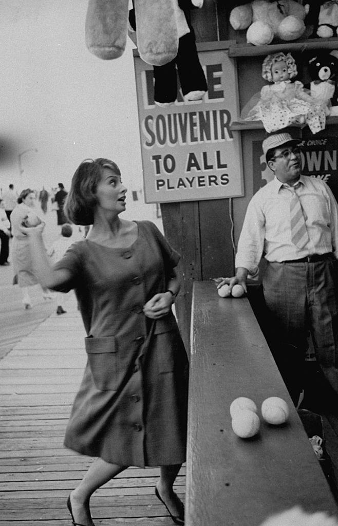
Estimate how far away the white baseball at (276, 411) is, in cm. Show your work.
Opposite edges: (275, 396), (275, 425)
True size: about 6.3 cm
Size in the image = 425 - 396 = 29 px
Focal length: about 530 px
Distance from the camera = focal length * true size / size in the image = 530 * 6.3 / 29 = 115.1 cm
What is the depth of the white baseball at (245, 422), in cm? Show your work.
Opposite edges: (245, 409), (245, 439)
True size: about 6.2 cm
Size in the image = 439 - 409 = 30 px
Distance from the camera = focal length * true size / size in the image = 530 * 6.2 / 30 = 109.5 cm
